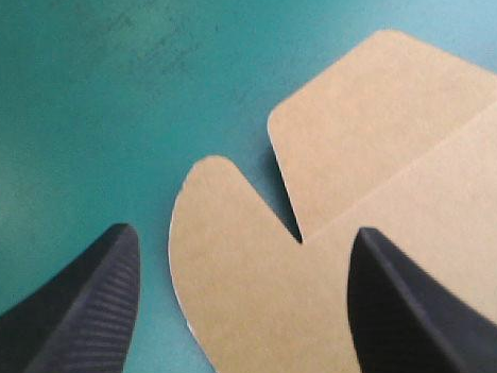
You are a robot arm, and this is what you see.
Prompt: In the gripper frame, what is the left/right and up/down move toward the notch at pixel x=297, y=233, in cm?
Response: right by 4.4 cm, down by 14.8 cm

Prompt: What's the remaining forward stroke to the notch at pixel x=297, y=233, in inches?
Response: 9.7 in

